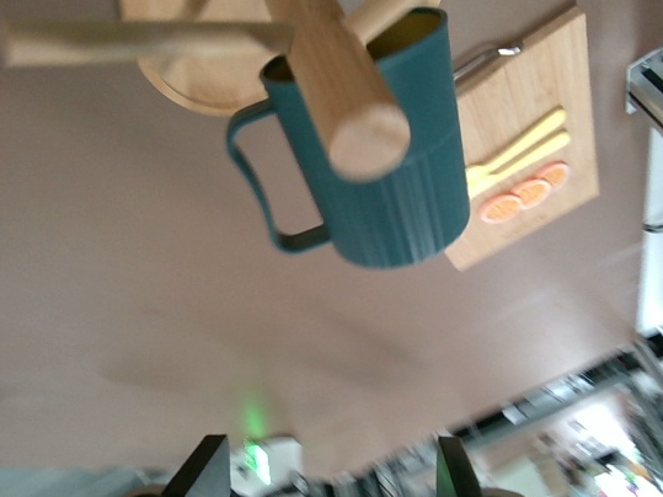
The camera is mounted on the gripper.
<question>8 cm forward along the gripper axis — would that still leave it short of the dark teal cup located at (391, 220)? Return JSON.</question>
<answer>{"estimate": false}</answer>
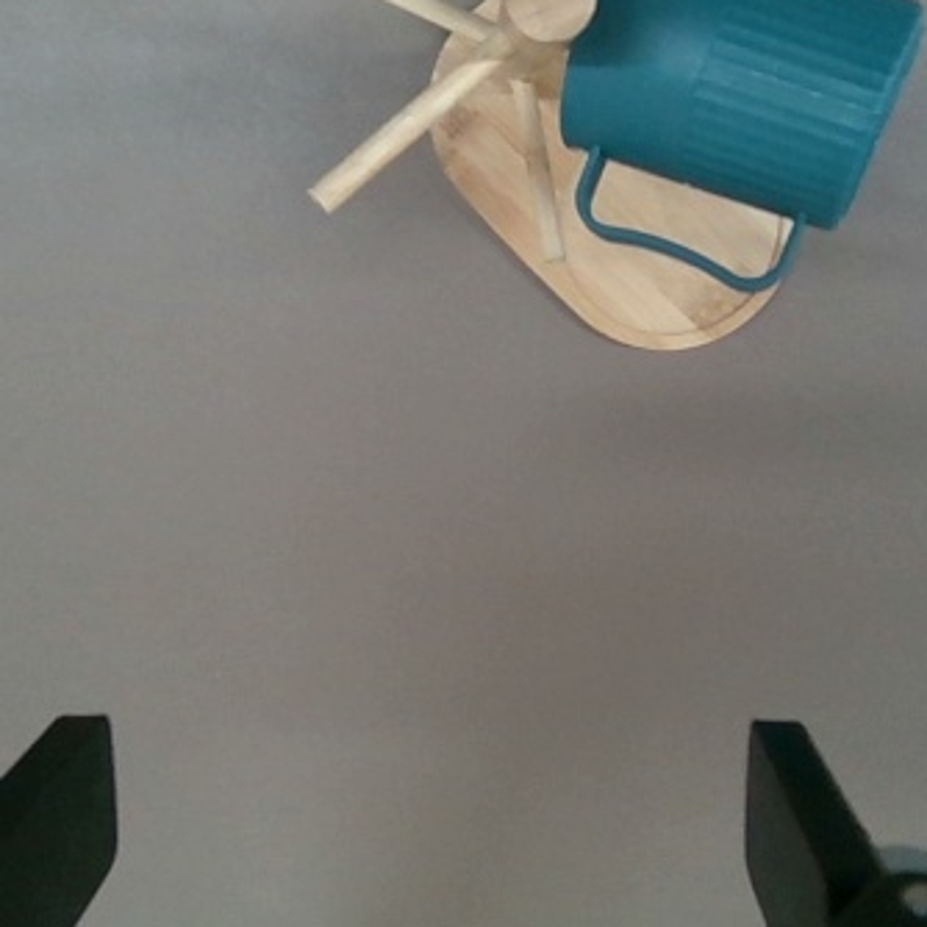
<question>9.5 cm forward along the gripper axis — would that still leave it short of the dark teal cup located at (739, 73)? Return JSON.</question>
<answer>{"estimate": true}</answer>
